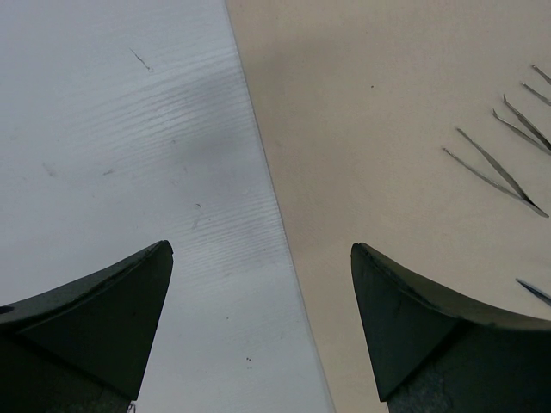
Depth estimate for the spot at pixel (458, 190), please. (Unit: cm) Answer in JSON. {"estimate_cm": 31.0}
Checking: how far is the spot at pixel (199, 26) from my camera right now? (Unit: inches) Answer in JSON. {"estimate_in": 9.5}
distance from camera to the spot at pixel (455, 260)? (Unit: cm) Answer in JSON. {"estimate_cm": 33.0}
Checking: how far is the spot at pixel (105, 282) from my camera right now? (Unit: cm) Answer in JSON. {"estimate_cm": 9.5}
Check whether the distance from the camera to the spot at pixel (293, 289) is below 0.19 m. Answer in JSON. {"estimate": false}
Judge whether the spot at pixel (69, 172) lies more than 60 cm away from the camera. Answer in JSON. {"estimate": false}
